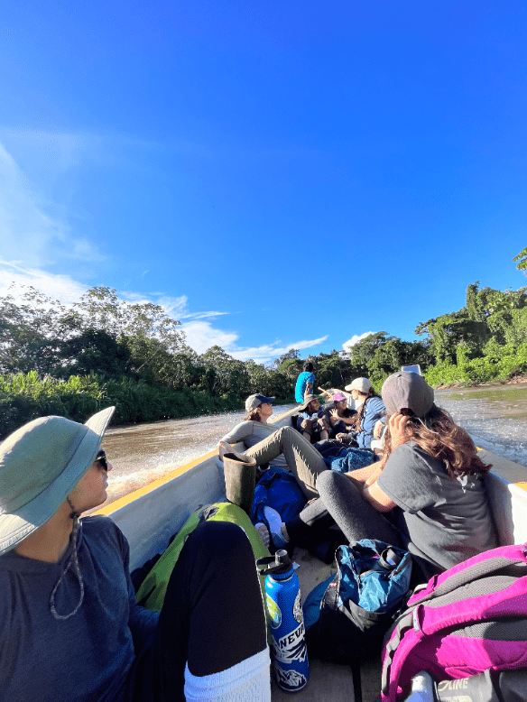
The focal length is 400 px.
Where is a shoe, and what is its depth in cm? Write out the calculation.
Location: (274, 527)
Edges: (268, 507), (281, 548)
Size in pixels = √((281 − 268)² + (548 − 507)²) = 43 px
Physical size ≈ 13.9 cm
Distance from the camera = focal length × physical size / size in pixels = 400 × 13.9 / 43 = 129.3 cm
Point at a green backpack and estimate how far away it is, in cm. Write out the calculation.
Location: (173, 550)
Edges: (135, 595), (246, 514)
Size in pixels = √((246 − 135)² + (595 − 514)²) = 137 px
Physical size ≈ 34.1 cm
Distance from the camera = focal length × physical size / size in pixels = 400 × 34.1 / 137 = 99.6 cm
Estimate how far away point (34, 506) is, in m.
0.544
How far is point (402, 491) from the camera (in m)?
0.857
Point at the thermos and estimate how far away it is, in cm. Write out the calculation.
Location: (285, 621)
Edges: (276, 552), (296, 691)
Size in pixels = √((296 − 276)² + (691 − 552)²) = 140 px
Physical size ≈ 27.4 cm
Distance from the camera = focal length × physical size / size in pixels = 400 × 27.4 / 140 = 78.3 cm
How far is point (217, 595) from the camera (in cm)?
57.9
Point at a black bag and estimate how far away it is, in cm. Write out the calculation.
Location: (357, 602)
Edges: (320, 659), (392, 546)
Size in pixels = √((392 − 320)² + (659 − 546)²) = 134 px
Physical size ≈ 27.7 cm
Distance from the camera = focal length × physical size / size in pixels = 400 × 27.7 / 134 = 82.7 cm
